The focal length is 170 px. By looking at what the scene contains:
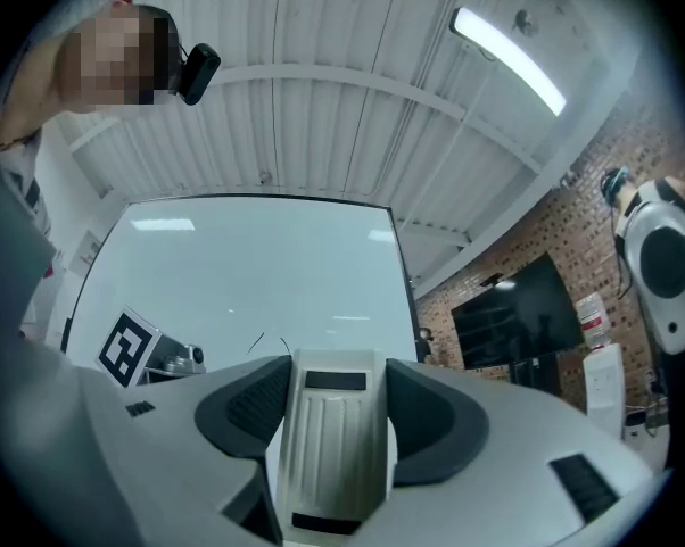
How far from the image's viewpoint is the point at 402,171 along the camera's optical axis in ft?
4.995

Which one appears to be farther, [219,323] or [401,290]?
[401,290]

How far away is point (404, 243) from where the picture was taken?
8.342 feet

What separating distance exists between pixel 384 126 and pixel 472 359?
2301 millimetres

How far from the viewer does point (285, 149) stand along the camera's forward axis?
1.319 metres

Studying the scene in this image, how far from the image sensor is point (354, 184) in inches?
66.17

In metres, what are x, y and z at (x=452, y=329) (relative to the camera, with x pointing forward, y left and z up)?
(2.480, -1.811, -0.916)

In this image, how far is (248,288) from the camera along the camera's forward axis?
38.1 centimetres

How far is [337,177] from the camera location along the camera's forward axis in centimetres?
160.5

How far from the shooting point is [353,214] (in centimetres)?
55.8

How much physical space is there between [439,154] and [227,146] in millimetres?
1995

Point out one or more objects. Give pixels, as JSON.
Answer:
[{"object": "white ribbed eraser", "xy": [335, 441]}]

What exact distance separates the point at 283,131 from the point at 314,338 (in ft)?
5.358

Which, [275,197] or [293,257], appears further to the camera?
[275,197]

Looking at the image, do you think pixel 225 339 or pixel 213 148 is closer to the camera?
pixel 225 339

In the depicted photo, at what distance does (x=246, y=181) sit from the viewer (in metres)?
1.562

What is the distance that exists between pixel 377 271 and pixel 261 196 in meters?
0.460

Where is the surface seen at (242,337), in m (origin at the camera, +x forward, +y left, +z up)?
(0.327, 0.214, -0.137)
